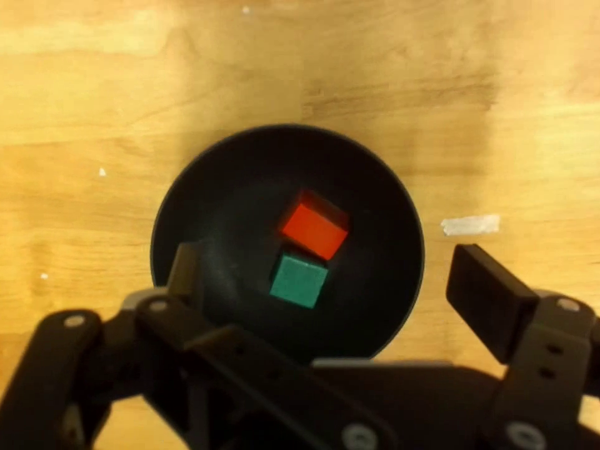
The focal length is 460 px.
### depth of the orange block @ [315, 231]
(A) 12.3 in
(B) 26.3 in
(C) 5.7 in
A

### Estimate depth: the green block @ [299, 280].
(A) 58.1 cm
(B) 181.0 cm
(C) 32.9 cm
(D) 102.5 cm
C

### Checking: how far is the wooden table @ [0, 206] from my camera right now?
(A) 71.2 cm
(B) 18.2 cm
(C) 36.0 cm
C

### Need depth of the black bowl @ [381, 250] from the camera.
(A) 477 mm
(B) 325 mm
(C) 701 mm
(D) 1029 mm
B

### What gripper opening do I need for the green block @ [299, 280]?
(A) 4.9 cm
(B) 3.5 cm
B

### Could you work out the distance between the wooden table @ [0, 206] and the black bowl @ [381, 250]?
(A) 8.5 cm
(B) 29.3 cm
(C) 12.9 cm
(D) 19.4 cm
B

